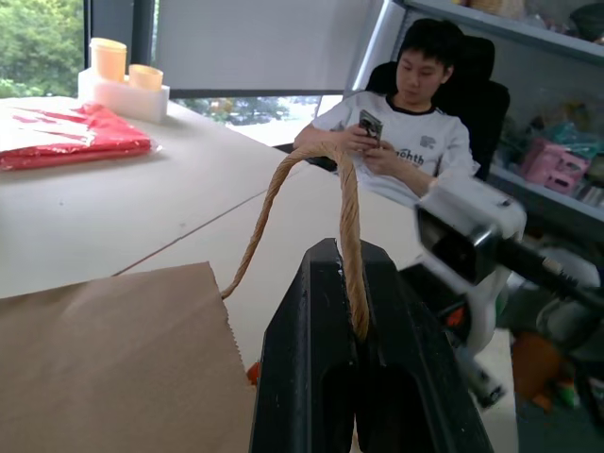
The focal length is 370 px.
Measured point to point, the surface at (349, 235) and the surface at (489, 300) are 18.7 centimeters apart.
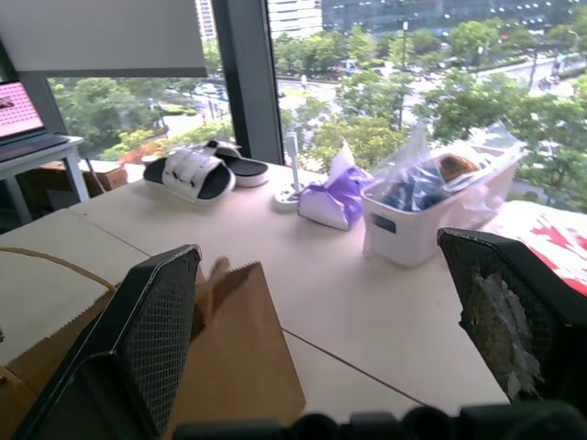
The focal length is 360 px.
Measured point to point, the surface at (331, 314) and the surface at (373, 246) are 11.4 centimeters apart.
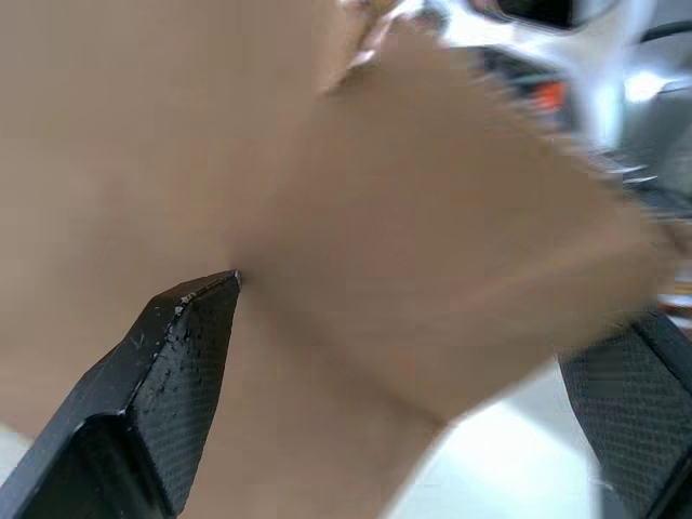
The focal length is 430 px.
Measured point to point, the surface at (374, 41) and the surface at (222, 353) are 6.4 centimeters apart.
